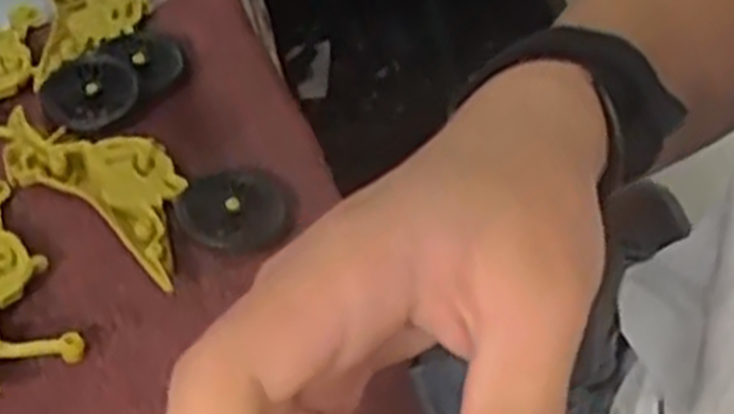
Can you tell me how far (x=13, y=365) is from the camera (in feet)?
1.028

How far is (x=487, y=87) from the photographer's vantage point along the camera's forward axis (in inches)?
11.54

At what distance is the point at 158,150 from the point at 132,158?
1.0 centimetres

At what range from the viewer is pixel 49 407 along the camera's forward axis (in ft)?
0.995

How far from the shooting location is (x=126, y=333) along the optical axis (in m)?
0.325

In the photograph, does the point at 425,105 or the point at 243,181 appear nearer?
the point at 243,181

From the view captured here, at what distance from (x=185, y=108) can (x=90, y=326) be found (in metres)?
0.105

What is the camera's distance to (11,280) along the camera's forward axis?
32.9 centimetres

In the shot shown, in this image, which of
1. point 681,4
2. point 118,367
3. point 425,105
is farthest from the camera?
point 425,105

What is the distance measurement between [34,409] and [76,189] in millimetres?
87

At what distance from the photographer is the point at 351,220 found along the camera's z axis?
0.216m

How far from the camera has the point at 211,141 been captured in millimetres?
382

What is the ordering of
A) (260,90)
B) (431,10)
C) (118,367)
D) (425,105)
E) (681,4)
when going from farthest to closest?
(431,10) > (425,105) > (260,90) > (681,4) > (118,367)

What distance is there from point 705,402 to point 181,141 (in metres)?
0.197

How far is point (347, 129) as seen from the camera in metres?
1.135

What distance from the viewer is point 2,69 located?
1.351 ft

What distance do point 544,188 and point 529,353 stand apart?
4.2 centimetres

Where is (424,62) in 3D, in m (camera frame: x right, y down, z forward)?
(0.065, -0.166, 1.214)

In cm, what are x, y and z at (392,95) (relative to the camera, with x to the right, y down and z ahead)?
(2.7, -12.3, 116.8)

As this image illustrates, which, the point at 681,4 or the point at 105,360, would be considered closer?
the point at 105,360

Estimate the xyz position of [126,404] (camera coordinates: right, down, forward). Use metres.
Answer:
(-0.071, 0.059, 0.306)

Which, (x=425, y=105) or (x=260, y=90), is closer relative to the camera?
(x=260, y=90)
